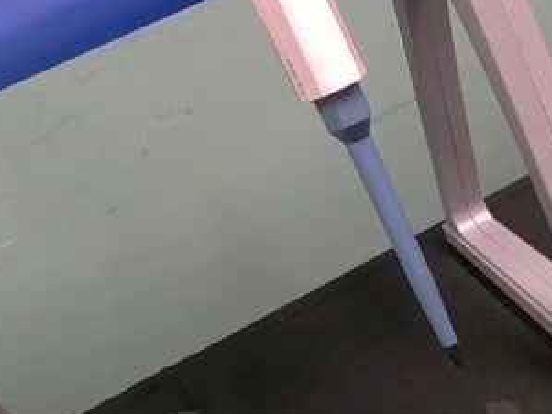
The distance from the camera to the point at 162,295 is 27.9 inches.
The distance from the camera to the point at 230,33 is 24.9 inches.
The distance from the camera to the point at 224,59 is 25.2 inches.
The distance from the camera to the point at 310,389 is 13.9 inches.
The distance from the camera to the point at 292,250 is 28.2 inches.
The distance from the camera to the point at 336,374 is 13.9 inches.
